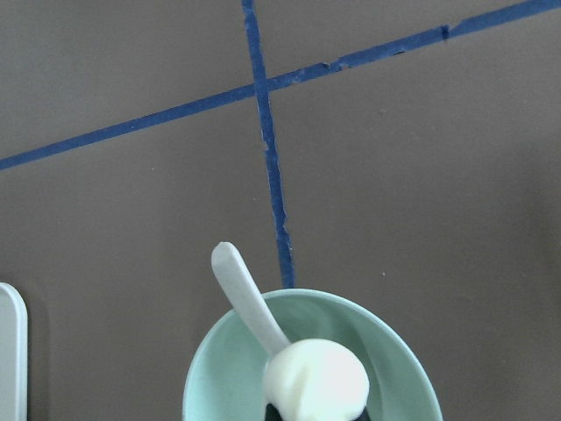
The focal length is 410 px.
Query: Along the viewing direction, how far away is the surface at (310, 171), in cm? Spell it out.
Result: Twenty-eight centimetres.
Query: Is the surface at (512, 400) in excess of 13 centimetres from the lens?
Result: Yes.
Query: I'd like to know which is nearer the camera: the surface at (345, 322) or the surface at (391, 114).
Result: The surface at (345, 322).
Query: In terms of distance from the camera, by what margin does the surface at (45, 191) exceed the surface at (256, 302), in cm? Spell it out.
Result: Fourteen centimetres.
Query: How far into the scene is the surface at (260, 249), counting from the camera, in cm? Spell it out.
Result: Twenty-nine centimetres.
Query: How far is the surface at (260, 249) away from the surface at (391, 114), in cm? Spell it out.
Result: Thirteen centimetres.
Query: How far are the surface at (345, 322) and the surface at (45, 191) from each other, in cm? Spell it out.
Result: Twenty-nine centimetres.
